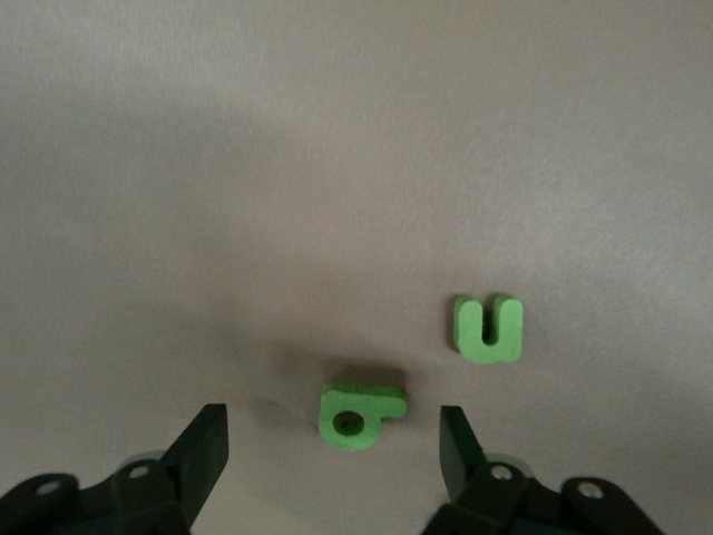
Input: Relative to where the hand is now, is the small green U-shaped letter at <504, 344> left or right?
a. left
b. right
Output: b
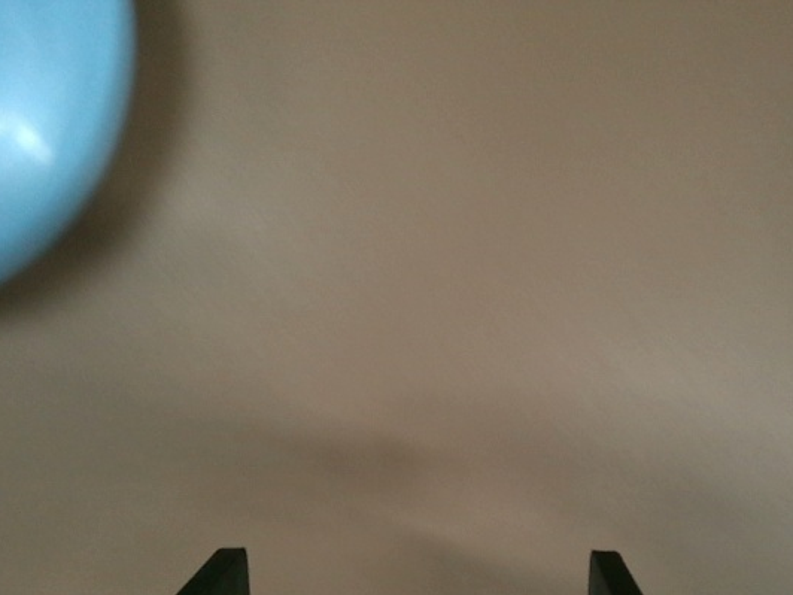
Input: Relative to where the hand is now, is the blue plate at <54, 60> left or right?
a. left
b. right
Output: a
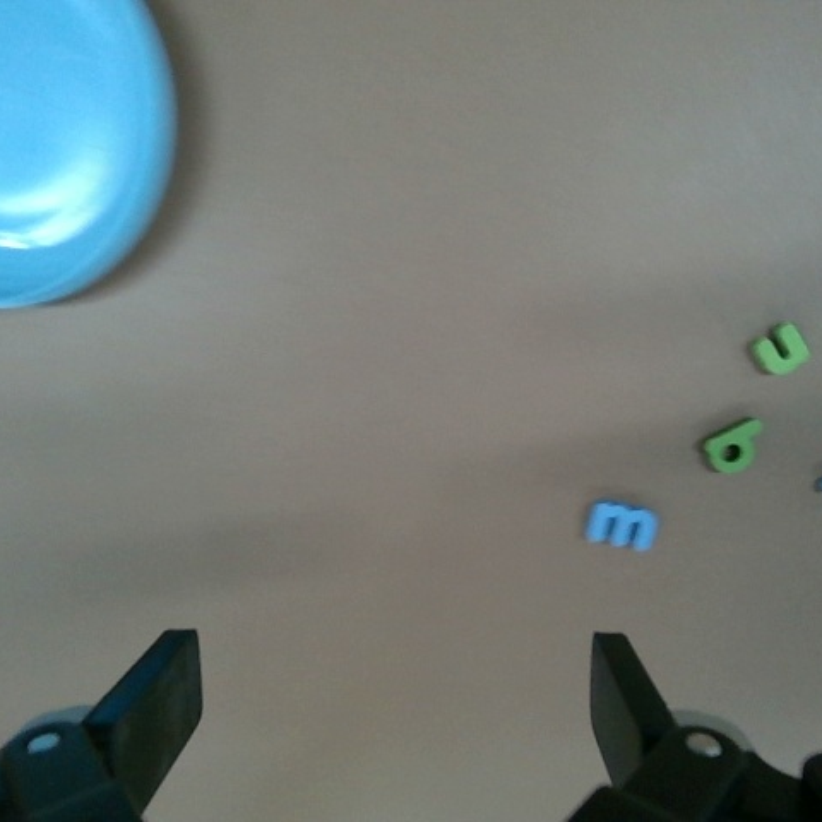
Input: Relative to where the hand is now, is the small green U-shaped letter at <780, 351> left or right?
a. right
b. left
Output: a
